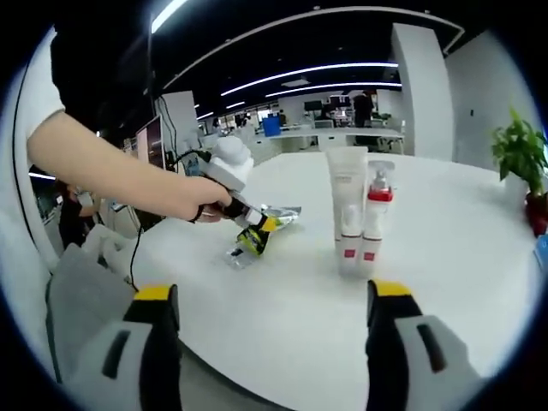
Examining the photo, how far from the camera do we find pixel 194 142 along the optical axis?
144.78 inches

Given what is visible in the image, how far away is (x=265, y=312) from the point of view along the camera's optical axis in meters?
0.219

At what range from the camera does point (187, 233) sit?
457 millimetres

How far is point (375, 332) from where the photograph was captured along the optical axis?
0.059 m

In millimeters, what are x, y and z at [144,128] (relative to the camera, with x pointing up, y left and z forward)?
(347, 587, 614)

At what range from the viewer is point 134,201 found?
17.0 cm

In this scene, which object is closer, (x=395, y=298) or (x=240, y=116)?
(x=395, y=298)

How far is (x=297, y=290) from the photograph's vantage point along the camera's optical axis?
24.7 centimetres

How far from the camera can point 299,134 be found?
2.557 metres

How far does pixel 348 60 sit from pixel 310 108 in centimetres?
189.0

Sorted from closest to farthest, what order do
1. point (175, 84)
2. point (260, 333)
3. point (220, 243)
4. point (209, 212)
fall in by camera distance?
1. point (260, 333)
2. point (209, 212)
3. point (220, 243)
4. point (175, 84)

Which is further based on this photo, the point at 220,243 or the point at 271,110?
the point at 271,110

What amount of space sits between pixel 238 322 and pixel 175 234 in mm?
356

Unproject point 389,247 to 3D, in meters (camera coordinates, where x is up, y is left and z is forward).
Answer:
(-0.080, -0.220, 0.280)

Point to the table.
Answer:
[479,257]

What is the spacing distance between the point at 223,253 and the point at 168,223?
30.4 centimetres

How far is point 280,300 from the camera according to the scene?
235 mm

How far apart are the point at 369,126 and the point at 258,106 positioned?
3.755 metres
